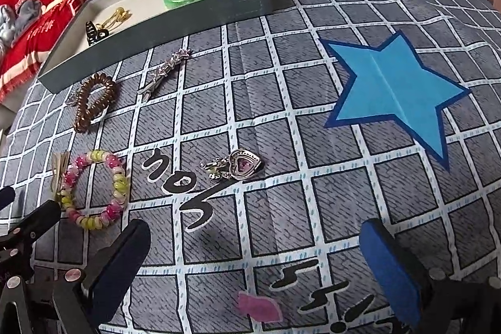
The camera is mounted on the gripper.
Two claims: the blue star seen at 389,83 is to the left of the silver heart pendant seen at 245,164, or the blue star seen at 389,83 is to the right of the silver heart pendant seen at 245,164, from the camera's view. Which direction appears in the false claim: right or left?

Left.

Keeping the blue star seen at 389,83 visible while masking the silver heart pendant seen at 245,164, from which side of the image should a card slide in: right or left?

Left.

